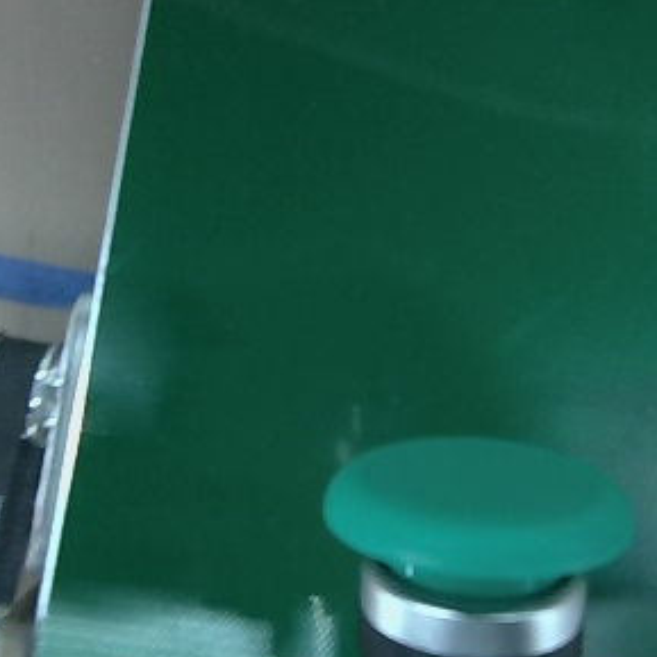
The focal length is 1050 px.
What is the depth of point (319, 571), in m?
0.178
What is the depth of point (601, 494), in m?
0.154
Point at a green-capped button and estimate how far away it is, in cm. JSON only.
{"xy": [471, 517], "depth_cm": 14.3}
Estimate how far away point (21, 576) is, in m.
0.197
